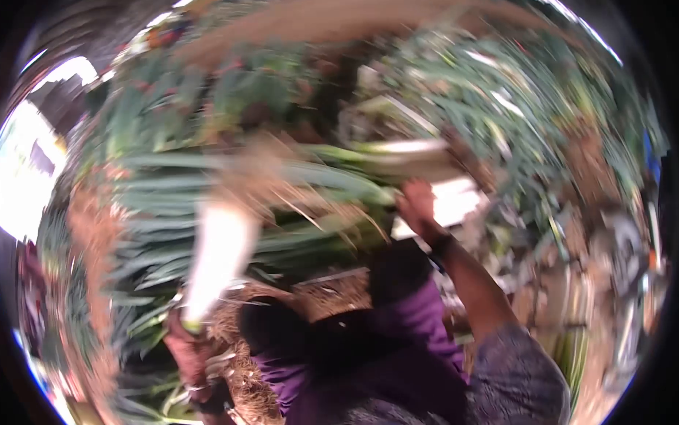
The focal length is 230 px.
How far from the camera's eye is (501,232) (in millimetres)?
741

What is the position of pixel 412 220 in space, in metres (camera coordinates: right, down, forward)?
(0.155, 0.018, 0.460)

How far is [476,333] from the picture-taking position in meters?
0.247

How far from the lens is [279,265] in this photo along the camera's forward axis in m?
0.502

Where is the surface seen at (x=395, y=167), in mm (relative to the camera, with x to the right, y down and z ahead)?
(148, -117, 572)

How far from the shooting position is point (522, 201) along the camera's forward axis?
2.514ft

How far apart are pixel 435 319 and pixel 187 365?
17.65 inches

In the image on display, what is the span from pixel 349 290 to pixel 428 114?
0.777 meters

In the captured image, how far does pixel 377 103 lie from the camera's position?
90.4cm

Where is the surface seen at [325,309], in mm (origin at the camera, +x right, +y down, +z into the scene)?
(-49, 337, 733)

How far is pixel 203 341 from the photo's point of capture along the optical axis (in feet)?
0.902

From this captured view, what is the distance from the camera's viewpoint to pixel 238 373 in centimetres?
55.5

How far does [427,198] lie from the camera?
1.536ft

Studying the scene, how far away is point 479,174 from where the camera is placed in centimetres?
48.9
